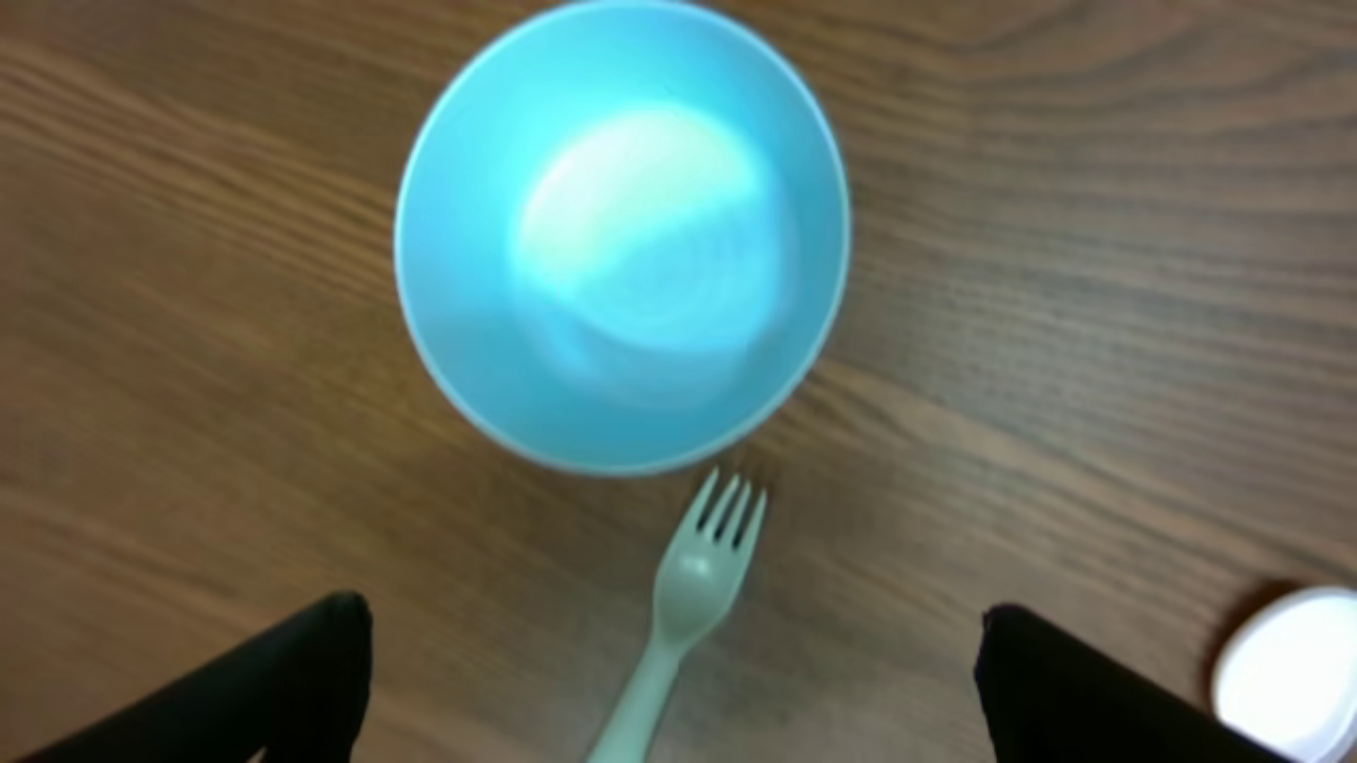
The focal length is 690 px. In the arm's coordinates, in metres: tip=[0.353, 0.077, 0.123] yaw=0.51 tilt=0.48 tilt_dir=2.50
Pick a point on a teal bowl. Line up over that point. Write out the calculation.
Teal bowl: pixel (624, 225)
Spot straight below the gripper: (758, 485)
Offset right in the image ≈ -0.044 m
Offset up in the image ≈ 0.082 m
Image right, in the arm's axes = (cos(yaw), sin(yaw)) = (cos(0.51), sin(0.51)) = (0.873, 0.488)
Image up, in the arm's axes = (-sin(yaw), cos(yaw)) = (-0.488, 0.873)
Move = offset right × image right + offset up × image up = -0.044 × (0.873, 0.488) + 0.082 × (-0.488, 0.873) = (-0.078, 0.050) m
Goal = tip + move = (0.353, 0.077) + (-0.078, 0.050) = (0.275, 0.127) m
Distance to move = √((-0.078)² + 0.050²) = 0.093 m
Lined up before moving (within 0.02 m)? 0.093 ≥ 0.02, so no
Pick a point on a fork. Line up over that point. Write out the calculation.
Fork: pixel (705, 564)
Spot straight below the gripper: (758, 485)
Offset right in the image ≈ -0.016 m
Offset up in the image ≈ -0.024 m
Image right, in the arm's axes = (cos(yaw), sin(yaw)) = (cos(0.51), sin(0.51)) = (0.873, 0.488)
Image up, in the arm's axes = (-sin(yaw), cos(yaw)) = (-0.488, 0.873)
Move = offset right × image right + offset up × image up = -0.016 × (0.873, 0.488) + (-0.024) × (-0.488, 0.873) = (-0.002, -0.029) m
Goal = tip + move = (0.353, 0.077) + (-0.002, -0.029) = (0.351, 0.048) m
Distance to move = √((-0.002)² + (-0.029)²) = 0.029 m
Lined up before moving (within 0.02 m)? 0.029 ≥ 0.02, so no
